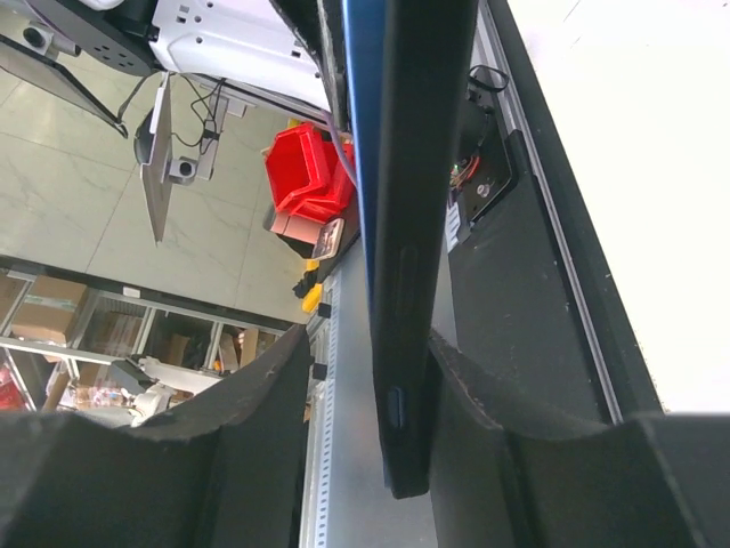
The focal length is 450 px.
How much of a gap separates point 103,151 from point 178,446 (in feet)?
11.095

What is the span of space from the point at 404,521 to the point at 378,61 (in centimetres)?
44.7

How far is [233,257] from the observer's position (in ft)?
9.568

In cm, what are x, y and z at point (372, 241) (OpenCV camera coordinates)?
(0.1, -0.8, 9.2)

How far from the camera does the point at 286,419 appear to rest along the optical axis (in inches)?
4.29

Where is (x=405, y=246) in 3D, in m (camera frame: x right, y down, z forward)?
(0.008, -0.007, 0.089)

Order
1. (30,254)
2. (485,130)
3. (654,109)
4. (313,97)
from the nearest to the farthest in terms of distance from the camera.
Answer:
1. (654,109)
2. (313,97)
3. (485,130)
4. (30,254)

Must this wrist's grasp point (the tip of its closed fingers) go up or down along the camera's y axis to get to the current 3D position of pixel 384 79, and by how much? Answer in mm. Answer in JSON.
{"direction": "up", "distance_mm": 50}

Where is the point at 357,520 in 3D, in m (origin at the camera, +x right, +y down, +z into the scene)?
(-0.010, 0.283, 0.522)

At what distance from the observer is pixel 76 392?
2.440 meters

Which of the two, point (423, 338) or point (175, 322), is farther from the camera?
point (175, 322)

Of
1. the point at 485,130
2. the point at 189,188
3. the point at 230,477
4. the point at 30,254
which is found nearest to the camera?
the point at 230,477

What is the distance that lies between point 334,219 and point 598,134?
0.596 m

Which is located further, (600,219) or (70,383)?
(70,383)

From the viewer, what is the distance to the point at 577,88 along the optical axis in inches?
14.50

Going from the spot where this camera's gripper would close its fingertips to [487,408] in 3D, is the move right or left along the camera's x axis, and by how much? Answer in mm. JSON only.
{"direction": "right", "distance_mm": 23}

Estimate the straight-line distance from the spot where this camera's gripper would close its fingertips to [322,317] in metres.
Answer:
0.704

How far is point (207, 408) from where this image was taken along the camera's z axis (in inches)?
3.16

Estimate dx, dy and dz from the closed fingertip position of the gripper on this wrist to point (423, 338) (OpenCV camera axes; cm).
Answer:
(1.5, -0.4, -4.7)

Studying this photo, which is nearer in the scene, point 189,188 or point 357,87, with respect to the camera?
point 357,87

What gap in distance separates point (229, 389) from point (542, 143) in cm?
38.3

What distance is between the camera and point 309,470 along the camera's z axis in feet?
2.390

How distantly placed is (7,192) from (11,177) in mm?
107

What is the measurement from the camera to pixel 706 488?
3.0cm

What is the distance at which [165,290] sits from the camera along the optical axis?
2638 mm

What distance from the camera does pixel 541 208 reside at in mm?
369

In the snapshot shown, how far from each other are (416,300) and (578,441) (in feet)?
0.185
